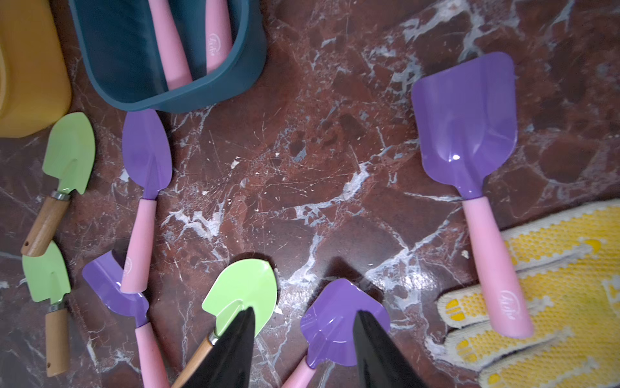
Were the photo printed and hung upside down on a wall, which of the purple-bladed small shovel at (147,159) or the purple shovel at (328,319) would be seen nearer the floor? the purple-bladed small shovel
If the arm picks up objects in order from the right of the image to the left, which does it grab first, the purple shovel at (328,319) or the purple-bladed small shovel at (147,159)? the purple shovel
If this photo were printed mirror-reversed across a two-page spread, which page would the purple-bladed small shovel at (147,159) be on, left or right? right
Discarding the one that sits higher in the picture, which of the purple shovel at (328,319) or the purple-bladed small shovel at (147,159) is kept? the purple shovel
